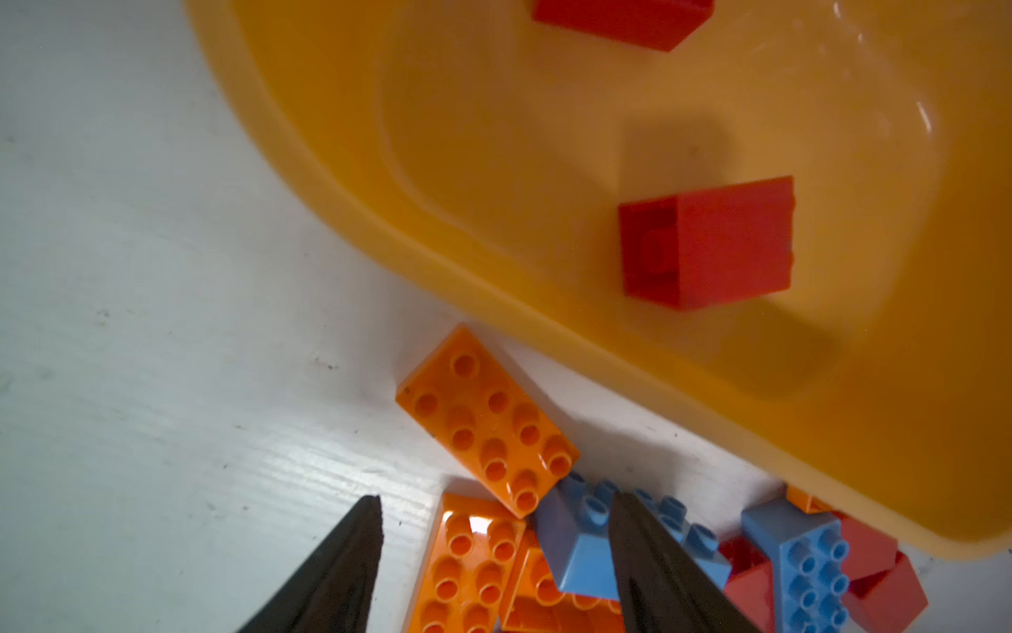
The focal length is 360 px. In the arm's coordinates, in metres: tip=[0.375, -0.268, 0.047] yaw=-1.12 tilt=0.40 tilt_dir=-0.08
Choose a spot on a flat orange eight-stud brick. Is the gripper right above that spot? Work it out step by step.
Flat orange eight-stud brick: pixel (486, 423)
Spot straight below the gripper: (478, 460)
Offset right in the picture ≈ 0.003 m
Offset up in the picture ≈ 0.012 m
Picture right, in the arm's axes = (cos(yaw), sin(yaw)) = (cos(-1.12), sin(-1.12)) = (0.436, -0.900)
Picture up, in the arm's axes = (-sin(yaw), cos(yaw)) = (0.900, 0.436)
Move = offset right × picture right + offset up × picture up = 0.003 × (0.436, -0.900) + 0.012 × (0.900, 0.436) = (0.012, 0.003) m
New position = tip + move = (0.375, -0.268) + (0.012, 0.003) = (0.387, -0.265) m
Distance to move = √(0.012² + 0.003²) = 0.012 m
Lined up (within 0.02 m)? 0.012 < 0.02, so yes
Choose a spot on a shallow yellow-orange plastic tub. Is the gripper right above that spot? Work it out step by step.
Shallow yellow-orange plastic tub: pixel (328, 180)
Spot straight below the gripper: (478, 460)
Offset right in the picture ≈ -0.031 m
Offset up in the picture ≈ 0.073 m
Picture right, in the arm's axes = (cos(yaw), sin(yaw)) = (cos(-1.12), sin(-1.12)) = (0.436, -0.900)
Picture up, in the arm's axes = (-sin(yaw), cos(yaw)) = (0.900, 0.436)
Move = offset right × picture right + offset up × picture up = -0.031 × (0.436, -0.900) + 0.073 × (0.900, 0.436) = (0.052, 0.060) m
New position = tip + move = (0.375, -0.268) + (0.052, 0.060) = (0.427, -0.208) m
Distance to move = √(0.052² + 0.060²) = 0.079 m
Lined up (within 0.02 m)? 0.079 ≥ 0.02, so no
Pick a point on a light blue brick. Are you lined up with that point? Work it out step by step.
Light blue brick: pixel (580, 554)
Spot straight below the gripper: (478, 460)
Offset right in the picture ≈ 0.029 m
Offset up in the picture ≈ -0.023 m
Picture right, in the arm's axes = (cos(yaw), sin(yaw)) = (cos(-1.12), sin(-1.12)) = (0.436, -0.900)
Picture up, in the arm's axes = (-sin(yaw), cos(yaw)) = (0.900, 0.436)
Move = offset right × picture right + offset up × picture up = 0.029 × (0.436, -0.900) + (-0.023) × (0.900, 0.436) = (-0.008, -0.036) m
New position = tip + move = (0.375, -0.268) + (-0.008, -0.036) = (0.367, -0.304) m
Distance to move = √((-0.008)² + (-0.036)²) = 0.037 m
Lined up (within 0.02 m)? 0.037 ≥ 0.02, so no
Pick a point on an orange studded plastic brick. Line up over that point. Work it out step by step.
Orange studded plastic brick: pixel (470, 559)
Spot straight below the gripper: (478, 460)
Offset right in the picture ≈ -0.003 m
Offset up in the picture ≈ -0.038 m
Picture right, in the arm's axes = (cos(yaw), sin(yaw)) = (cos(-1.12), sin(-1.12)) = (0.436, -0.900)
Picture up, in the arm's axes = (-sin(yaw), cos(yaw)) = (0.900, 0.436)
Move = offset right × picture right + offset up × picture up = -0.003 × (0.436, -0.900) + (-0.038) × (0.900, 0.436) = (-0.036, -0.014) m
New position = tip + move = (0.375, -0.268) + (-0.036, -0.014) = (0.339, -0.282) m
Distance to move = √((-0.036)² + (-0.014)²) = 0.039 m
Lined up before moving (within 0.02 m)? 0.039 ≥ 0.02, so no
